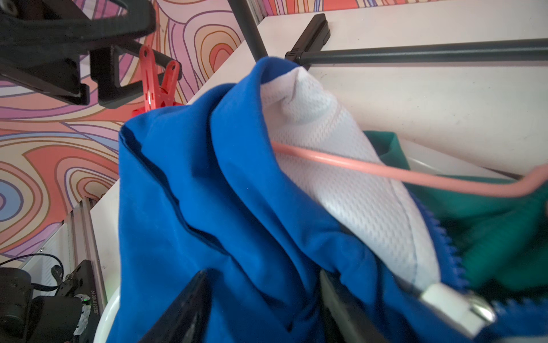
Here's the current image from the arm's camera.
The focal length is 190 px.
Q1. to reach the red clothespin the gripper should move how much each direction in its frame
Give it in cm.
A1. left by 9.5, up by 6.9, forward by 11.6

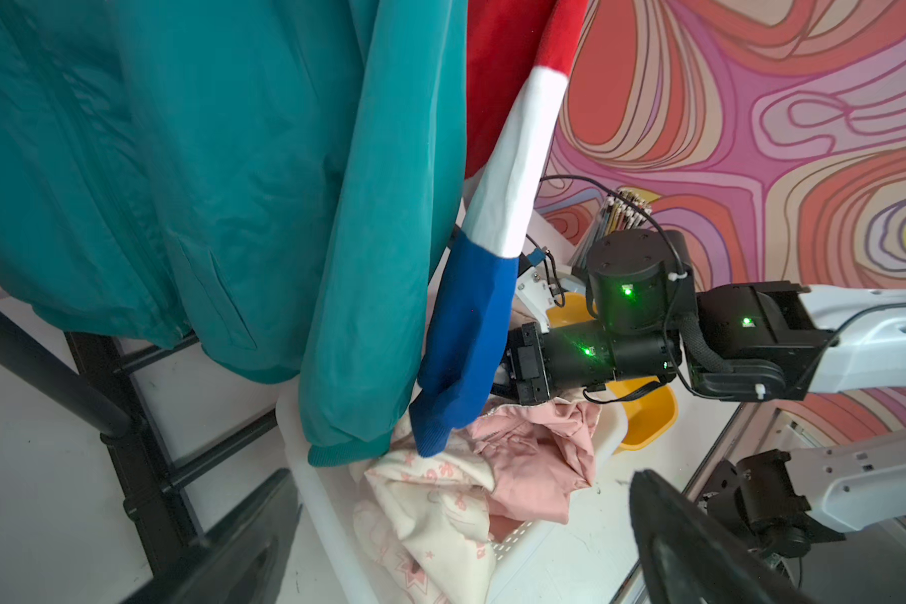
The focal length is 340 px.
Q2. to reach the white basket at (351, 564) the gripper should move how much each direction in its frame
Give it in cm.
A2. left by 8.7, down by 21.8, forward by 9.1

